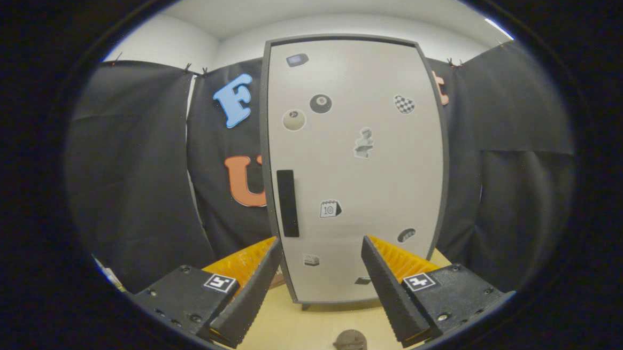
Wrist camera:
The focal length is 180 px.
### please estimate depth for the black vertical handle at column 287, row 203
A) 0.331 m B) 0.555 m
A)

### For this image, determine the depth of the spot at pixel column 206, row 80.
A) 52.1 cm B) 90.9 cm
B)

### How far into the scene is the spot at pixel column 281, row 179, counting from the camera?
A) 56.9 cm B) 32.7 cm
B)

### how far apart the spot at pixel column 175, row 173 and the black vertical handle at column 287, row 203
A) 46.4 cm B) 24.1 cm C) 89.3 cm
C)

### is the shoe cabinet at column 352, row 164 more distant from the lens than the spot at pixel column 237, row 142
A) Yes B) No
B)

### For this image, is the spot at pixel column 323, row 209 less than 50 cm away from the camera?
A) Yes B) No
A)

